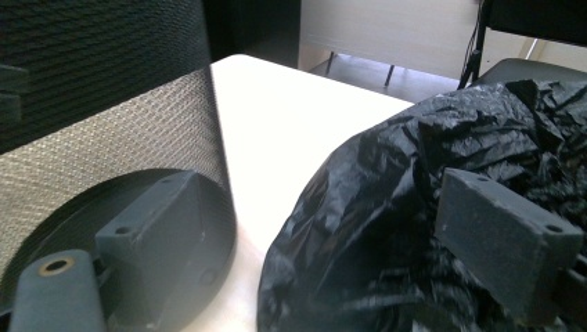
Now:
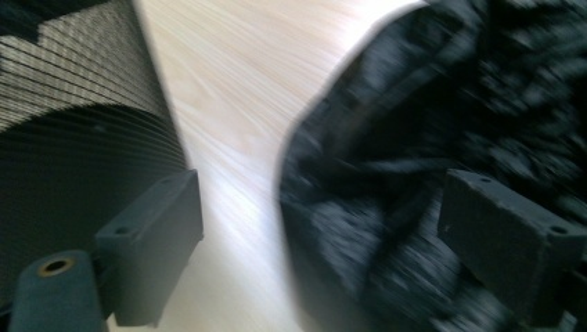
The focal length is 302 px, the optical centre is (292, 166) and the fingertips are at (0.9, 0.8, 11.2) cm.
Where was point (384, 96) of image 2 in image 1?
[346, 223]
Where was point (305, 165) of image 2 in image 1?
[279, 291]
